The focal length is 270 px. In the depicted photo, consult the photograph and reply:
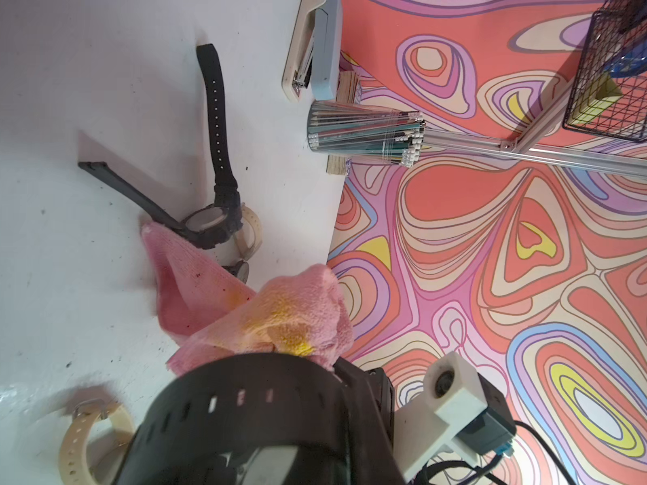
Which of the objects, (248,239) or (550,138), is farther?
(550,138)

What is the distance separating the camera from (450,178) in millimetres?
755

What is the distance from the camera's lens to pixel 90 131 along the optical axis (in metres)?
0.174

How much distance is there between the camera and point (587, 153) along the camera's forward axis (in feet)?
2.140

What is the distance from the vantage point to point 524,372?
0.654 meters

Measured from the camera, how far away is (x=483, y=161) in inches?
29.04

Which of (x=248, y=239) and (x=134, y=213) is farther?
(x=248, y=239)

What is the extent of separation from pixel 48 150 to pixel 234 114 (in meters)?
0.166

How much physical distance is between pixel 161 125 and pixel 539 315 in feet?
2.777

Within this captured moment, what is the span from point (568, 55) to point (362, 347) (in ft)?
2.419

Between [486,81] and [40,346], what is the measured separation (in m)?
0.727

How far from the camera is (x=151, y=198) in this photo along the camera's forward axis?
22.2 centimetres

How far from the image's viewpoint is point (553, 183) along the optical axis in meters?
0.686

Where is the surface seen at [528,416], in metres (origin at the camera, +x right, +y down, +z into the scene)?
(0.505, 0.402, 0.642)

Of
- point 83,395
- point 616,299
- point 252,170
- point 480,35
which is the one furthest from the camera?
point 616,299

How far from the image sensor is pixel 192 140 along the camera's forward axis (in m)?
0.247

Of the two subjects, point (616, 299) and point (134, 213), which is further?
point (616, 299)

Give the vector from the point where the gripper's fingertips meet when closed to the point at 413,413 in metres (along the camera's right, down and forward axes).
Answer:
(0.063, 0.073, 0.109)

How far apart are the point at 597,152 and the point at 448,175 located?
358 mm

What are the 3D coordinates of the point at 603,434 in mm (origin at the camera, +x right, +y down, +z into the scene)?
(653, 421, 598)

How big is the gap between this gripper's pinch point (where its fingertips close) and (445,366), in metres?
0.132

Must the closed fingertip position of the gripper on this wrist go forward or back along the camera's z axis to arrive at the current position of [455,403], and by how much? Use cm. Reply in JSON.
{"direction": "forward", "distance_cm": 7.2}

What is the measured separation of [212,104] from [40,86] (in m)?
0.113

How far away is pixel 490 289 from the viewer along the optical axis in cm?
69.4

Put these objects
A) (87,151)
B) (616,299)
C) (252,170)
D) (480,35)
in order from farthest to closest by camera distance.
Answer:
(616,299) > (480,35) > (252,170) > (87,151)

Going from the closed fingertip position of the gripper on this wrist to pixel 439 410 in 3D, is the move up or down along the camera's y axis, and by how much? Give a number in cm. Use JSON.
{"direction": "down", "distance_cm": 5.3}

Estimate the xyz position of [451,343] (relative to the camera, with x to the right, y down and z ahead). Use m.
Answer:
(0.342, 0.253, 0.706)
